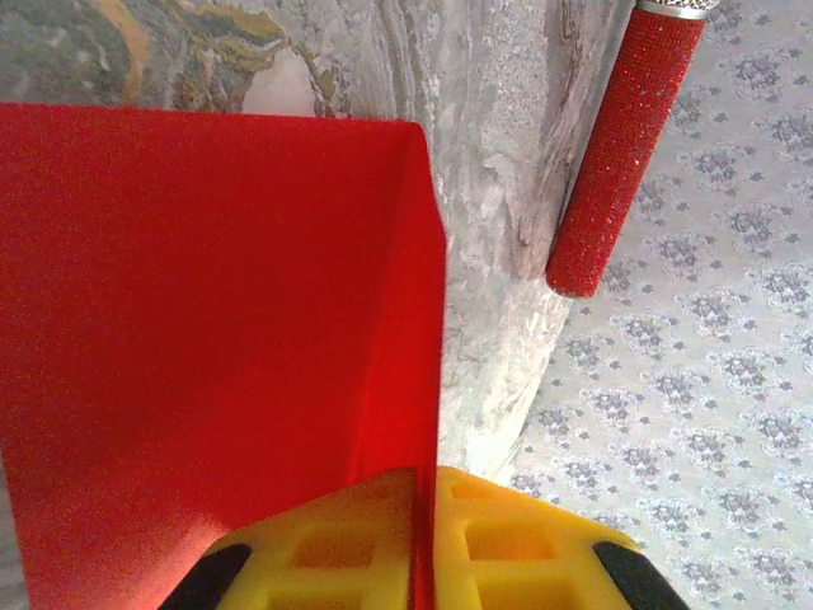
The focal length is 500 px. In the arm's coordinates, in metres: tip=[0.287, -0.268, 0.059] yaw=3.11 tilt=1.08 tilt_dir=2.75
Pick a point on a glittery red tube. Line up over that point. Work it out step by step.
Glittery red tube: pixel (658, 43)
Going straight down, the gripper lands at: (257, 404)
Offset right in the image ≈ 0.281 m
Offset up in the image ≈ 0.007 m
Image right, in the arm's axes = (cos(yaw), sin(yaw)) = (cos(3.11), sin(3.11)) = (-1.000, 0.032)
Image up, in the arm's axes = (-sin(yaw), cos(yaw)) = (-0.032, -1.000)
Move = offset right · image right + offset up · image up = 0.281 · (-1.000, 0.032) + 0.007 · (-0.032, -1.000) = (-0.281, 0.002) m
New position = tip + move = (0.287, -0.268) + (-0.281, 0.002) = (0.006, -0.266) m
Length of the move = √((-0.281)² + 0.002²) = 0.281 m
Lined up before moving (within 0.02 m)? 0.281 ≥ 0.02, so no
